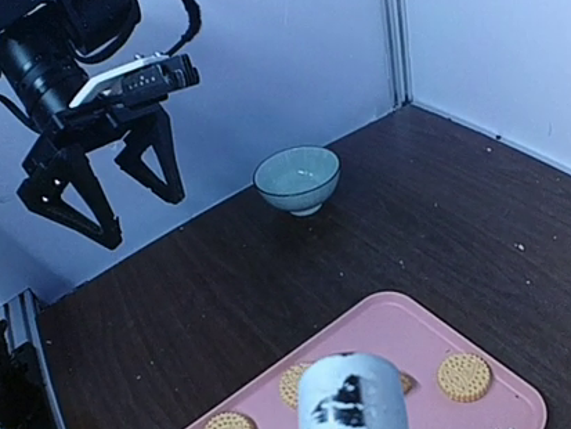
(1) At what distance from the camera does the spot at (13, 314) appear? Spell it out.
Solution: Sixty centimetres
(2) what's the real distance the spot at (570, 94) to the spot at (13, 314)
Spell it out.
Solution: Eighty-four centimetres
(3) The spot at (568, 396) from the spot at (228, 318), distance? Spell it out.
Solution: Thirty-six centimetres
